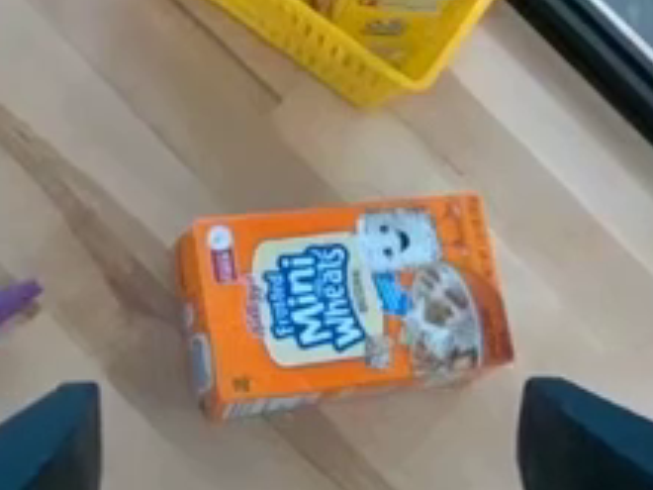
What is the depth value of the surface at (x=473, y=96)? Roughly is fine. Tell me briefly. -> Along the camera's viewing axis, the surface at (x=473, y=96) is 47 centimetres out.
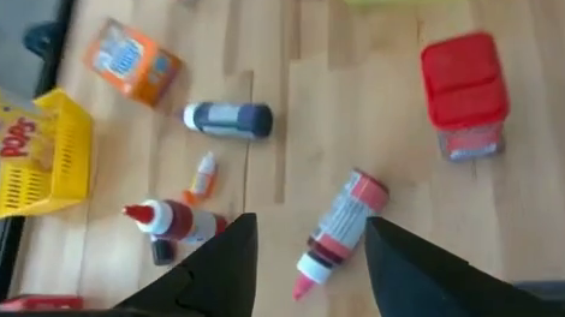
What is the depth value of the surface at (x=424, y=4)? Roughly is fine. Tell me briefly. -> Along the camera's viewing axis, the surface at (x=424, y=4) is 37 centimetres out.
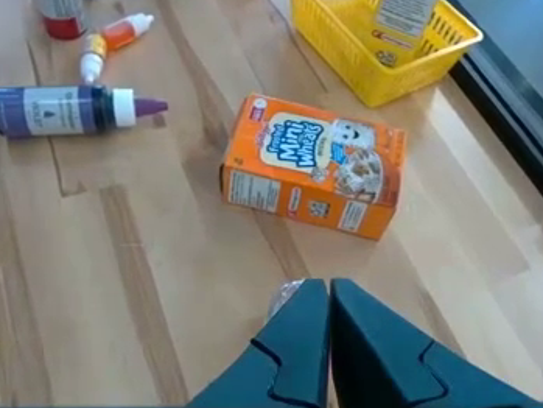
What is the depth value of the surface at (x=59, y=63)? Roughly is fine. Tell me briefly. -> Along the camera's viewing axis, the surface at (x=59, y=63) is 43 centimetres out.
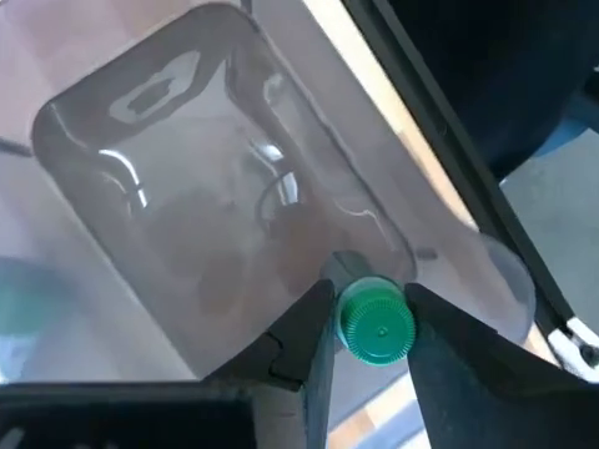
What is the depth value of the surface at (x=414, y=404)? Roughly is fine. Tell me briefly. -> Along the camera's viewing axis, the surface at (x=414, y=404) is 20 centimetres out.
